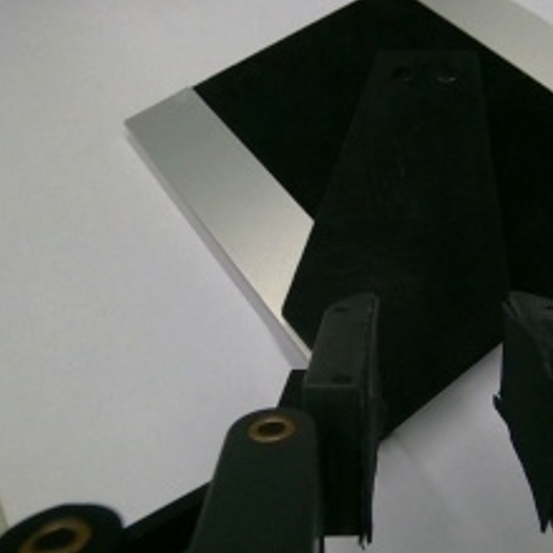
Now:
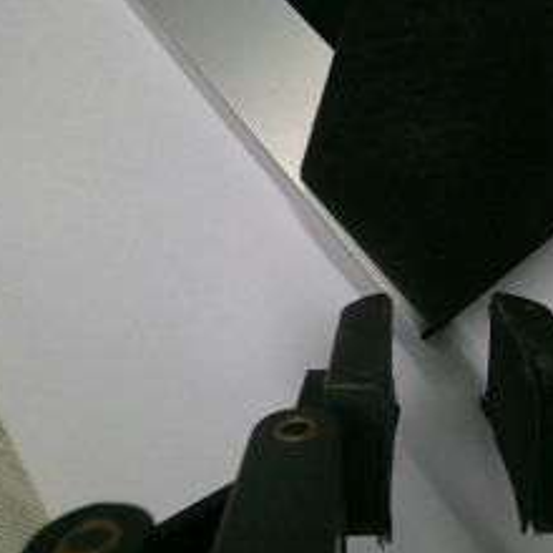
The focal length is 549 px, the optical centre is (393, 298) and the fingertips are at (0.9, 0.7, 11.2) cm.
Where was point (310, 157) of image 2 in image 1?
[290, 299]
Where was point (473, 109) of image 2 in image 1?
[418, 266]
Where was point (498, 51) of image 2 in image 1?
[437, 225]
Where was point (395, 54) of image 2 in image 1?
[360, 225]
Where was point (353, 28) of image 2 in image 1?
[328, 205]
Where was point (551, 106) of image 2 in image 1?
[476, 266]
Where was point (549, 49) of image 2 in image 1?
[474, 224]
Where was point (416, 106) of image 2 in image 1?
[374, 263]
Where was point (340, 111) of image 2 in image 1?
[315, 266]
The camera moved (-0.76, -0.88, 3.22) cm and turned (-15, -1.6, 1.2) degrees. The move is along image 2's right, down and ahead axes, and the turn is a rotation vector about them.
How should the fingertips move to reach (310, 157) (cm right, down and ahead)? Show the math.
Same point in image 1: (290, 299)
Lens distortion: small
Corrected for the turn = (290, 299) rotated by (15, 1.6, -1.2) degrees = (301, 154)
Parallax in x = 301 - 310 = -9 px, too small to triangulate
Estimated depth ≈ 13.0 cm
Right of the camera = (x - centre x) × depth / focal length = (310 - 393) × 13.0 / 549 = -2.0 cm
Down from the camera = (y - centre y) × depth / focal length = (157 - 298) × 13.0 / 549 = -3.3 cm
From the fingertips = (right, down, depth) - fingertips = (-2.0, -3.3, 13.0) - (0.9, 0.7, 11.2) = (-2.9, -4.0, 1.8) cm
Would the fingertips close on that exact spot? no
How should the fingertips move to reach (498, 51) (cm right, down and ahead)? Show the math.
Same point in image 1: (437, 225)
Lens distortion: small
Corrected for the turn = (437, 225) rotated by (15, 1.6, -1.2) degrees = (453, 68)
Parallax in x = 453 - 498 = -45 px
Pixels from centre = 453 - 393 = 60 px
Depth = (focal length × move right - pixels from centre × move ahead) / parallax = (549 × (-0.76) - 60 × 3.22) / (-45) = (-417.24 - 193.2) / (-45) = -610.44 / (-45) = 13.6 cm
Right of the camera = (x - centre x) × depth / focal length = (498 - 393) × 13.6 / 549 = 2.6 cm
Down from the camera = (y - centre y) × depth / focal length = (51 - 298) × 13.6 / 549 = -6.1 cm
From the fingertips = (right, down, depth) - fingertips = (2.6, -6.1, 13.6) - (0.9, 0.7, 11.2) = (1.7, -6.8, 2.4) cm
Would the fingertips close on that exact spot? no
